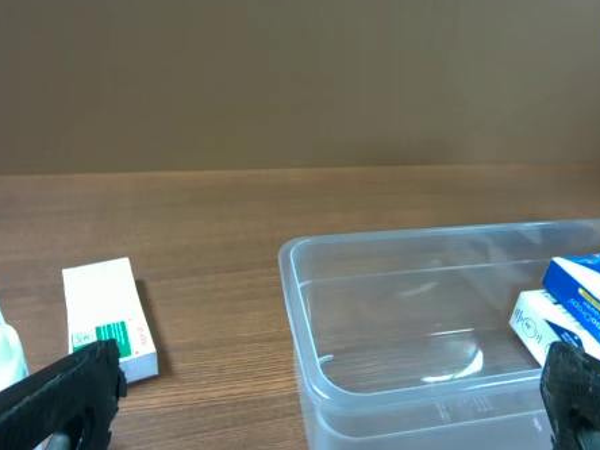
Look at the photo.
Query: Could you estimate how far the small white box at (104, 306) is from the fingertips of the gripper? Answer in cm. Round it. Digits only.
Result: 28
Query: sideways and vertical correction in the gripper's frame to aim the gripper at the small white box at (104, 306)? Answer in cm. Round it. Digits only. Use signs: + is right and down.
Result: (-17, 13)
